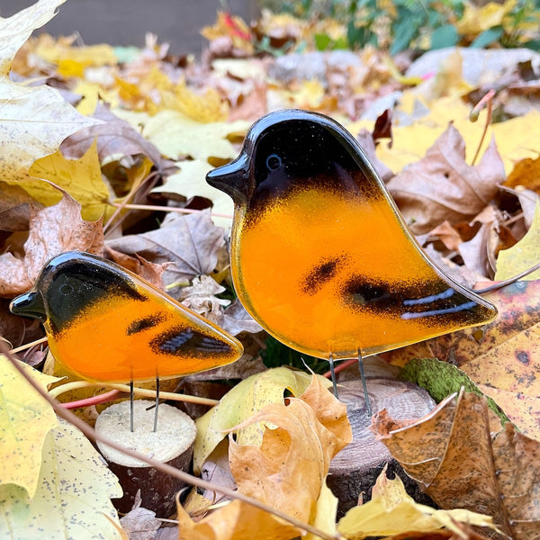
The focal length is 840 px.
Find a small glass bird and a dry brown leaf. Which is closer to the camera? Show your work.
Small glass bird: at (120, 325), depth: about 29.1 cm
Dry brown leaf: at (292, 451), depth: about 25.3 cm
Compare the depths: 25.3 < 29.1
Closer to the camera: dry brown leaf
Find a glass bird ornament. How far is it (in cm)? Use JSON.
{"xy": [330, 245], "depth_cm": 29.1}
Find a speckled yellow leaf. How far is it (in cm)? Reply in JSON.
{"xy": [245, 409], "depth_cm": 30.5}
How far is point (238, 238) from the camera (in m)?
0.29
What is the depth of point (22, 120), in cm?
34.4
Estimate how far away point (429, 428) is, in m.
0.26
